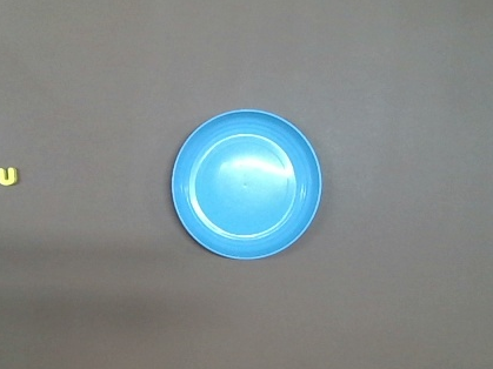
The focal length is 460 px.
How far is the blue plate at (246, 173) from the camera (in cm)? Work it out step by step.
Physical size ~ 19.7 cm
Opposite edges: (246, 109), (246, 259)
Apparent size = 259 - 109 = 150 px
Distance from the camera = focal length * physical size / apparent size = 460 * 19.7 / 150 = 60.4 cm
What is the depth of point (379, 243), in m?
0.623
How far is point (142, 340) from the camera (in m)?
0.645
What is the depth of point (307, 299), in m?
0.632
